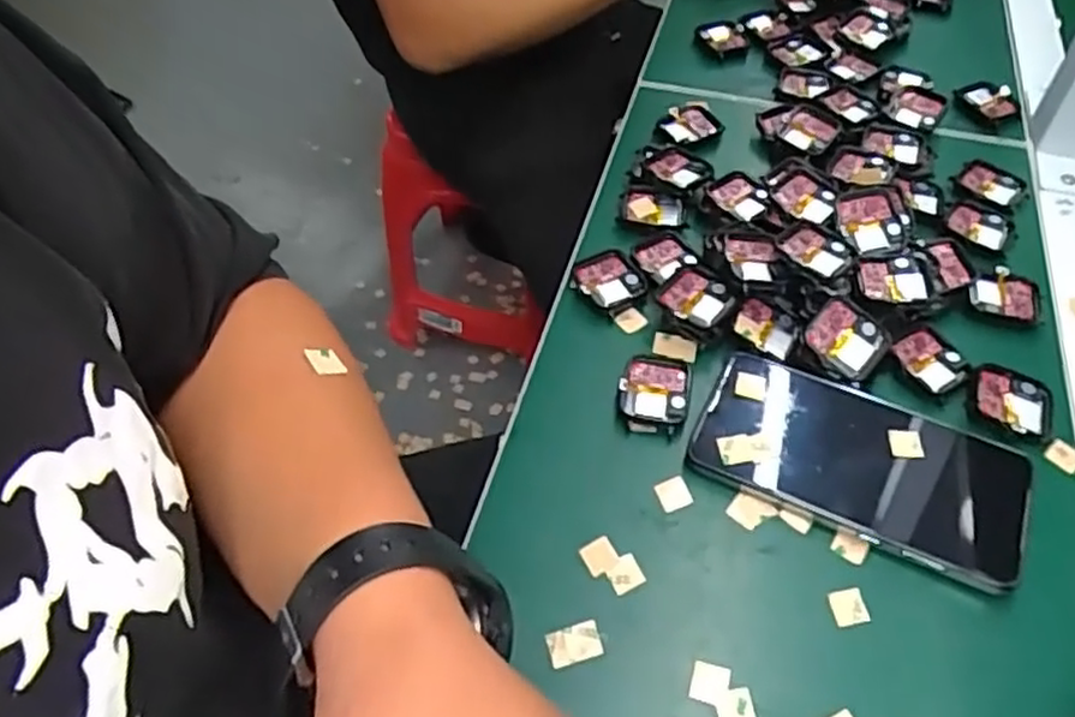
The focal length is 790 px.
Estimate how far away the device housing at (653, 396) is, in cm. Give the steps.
Edges: (653, 355), (653, 433)
True size parallel to the image plane: about 4.3 cm
Size in pixels = 433 - 355 = 78 px
Depth = focal length * true size / size in pixels = 790 * 4.3 / 78 = 43.6 cm
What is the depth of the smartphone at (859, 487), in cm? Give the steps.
Edges: (708, 400), (1025, 535)
True size parallel to the image plane: about 17.7 cm
Size in pixels = sqrt((1025 - 708)^2 + (535 - 400)^2) = 345 px
Depth = focal length * true size / size in pixels = 790 * 17.7 / 345 = 40.5 cm
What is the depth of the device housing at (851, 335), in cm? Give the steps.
Edges: (813, 316), (877, 365)
True size parallel to the image plane: about 4.5 cm
Size in pixels = sqrt((877 - 813)^2 + (365 - 316)^2) = 81 px
Depth = focal length * true size / size in pixels = 790 * 4.5 / 81 = 43.9 cm
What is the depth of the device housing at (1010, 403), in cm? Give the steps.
Edges: (971, 389), (1050, 421)
True size parallel to the image plane: about 4.7 cm
Size in pixels = sqrt((1050 - 971)^2 + (421 - 389)^2) = 85 px
Depth = focal length * true size / size in pixels = 790 * 4.7 / 85 = 43.7 cm
